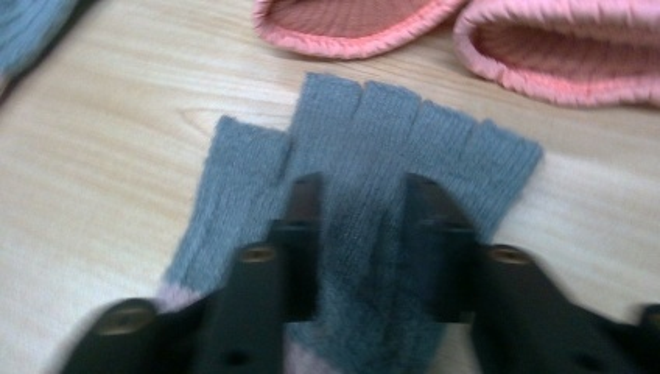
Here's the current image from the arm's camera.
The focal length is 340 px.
[INFO] farthest of point [302, 268] and point [547, 64]: Point [547, 64].
[INFO] point [340, 50] depth from viewpoint: 15.0 centimetres.
[INFO] point [354, 35] depth from viewpoint: 15.0 centimetres.
[INFO] the grey glove located at [374, 147] z-depth: 11.1 centimetres.
